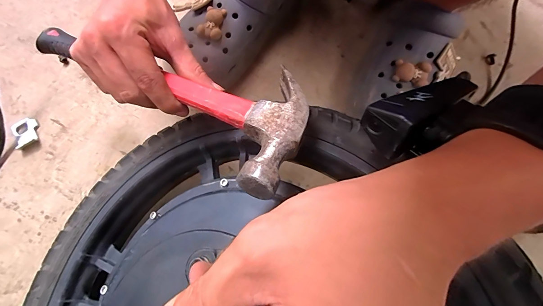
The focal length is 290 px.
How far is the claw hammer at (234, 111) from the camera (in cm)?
23.8
